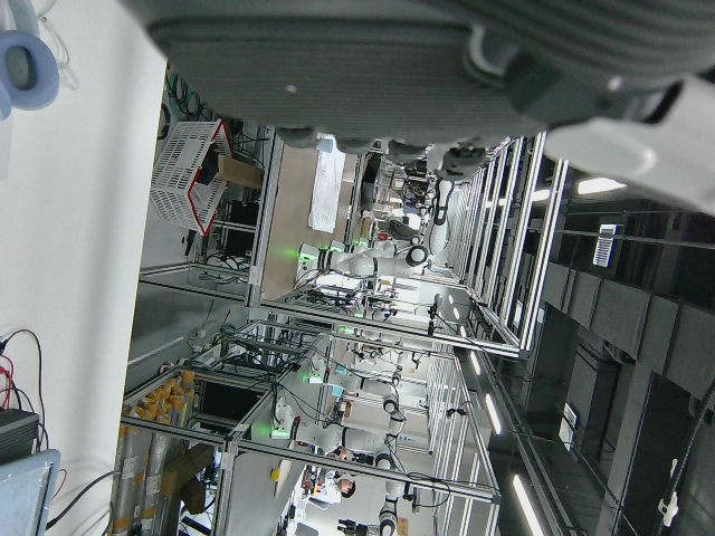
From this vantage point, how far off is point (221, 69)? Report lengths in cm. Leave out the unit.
9.6

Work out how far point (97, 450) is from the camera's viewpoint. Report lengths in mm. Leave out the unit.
1042

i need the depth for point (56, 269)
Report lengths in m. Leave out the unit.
0.912

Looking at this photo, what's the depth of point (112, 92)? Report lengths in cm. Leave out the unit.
94.0

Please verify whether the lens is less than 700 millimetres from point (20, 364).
No.

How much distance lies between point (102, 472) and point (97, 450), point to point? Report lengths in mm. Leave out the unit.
55

